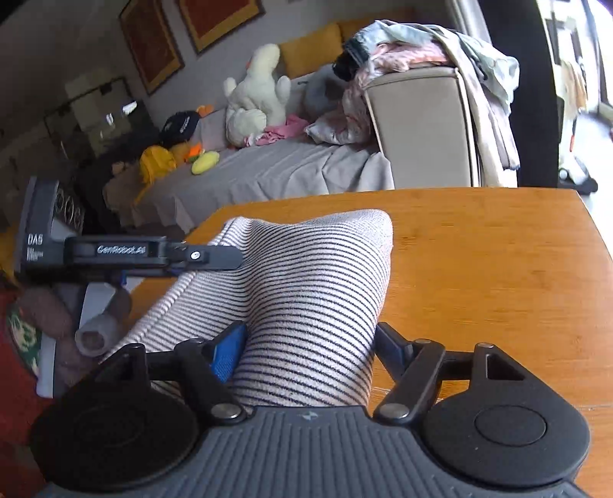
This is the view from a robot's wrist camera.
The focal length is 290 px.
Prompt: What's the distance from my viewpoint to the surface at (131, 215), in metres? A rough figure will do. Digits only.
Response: 1.83

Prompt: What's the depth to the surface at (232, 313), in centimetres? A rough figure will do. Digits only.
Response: 14

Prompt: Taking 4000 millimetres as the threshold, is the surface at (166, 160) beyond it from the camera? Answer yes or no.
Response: no

